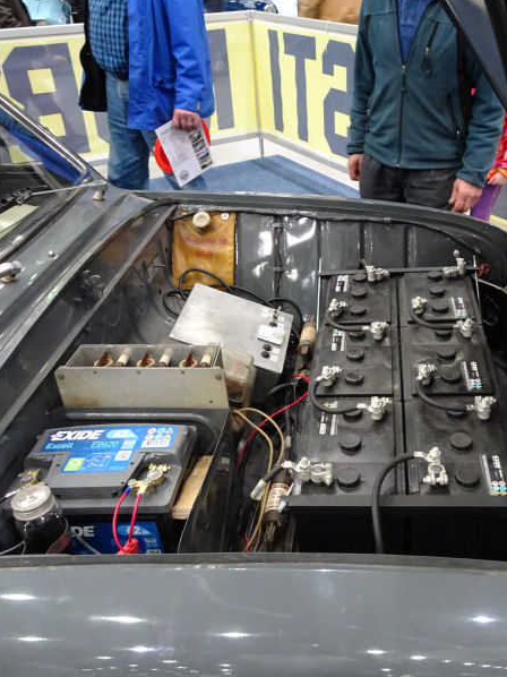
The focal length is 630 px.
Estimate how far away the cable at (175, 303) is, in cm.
170.0
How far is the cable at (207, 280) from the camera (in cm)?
173.0
